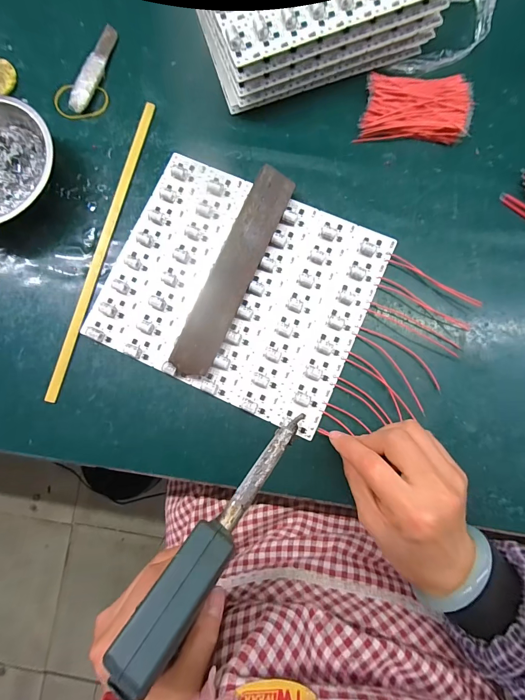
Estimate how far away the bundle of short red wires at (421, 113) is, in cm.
33.2
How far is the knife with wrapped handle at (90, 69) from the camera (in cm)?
35.7
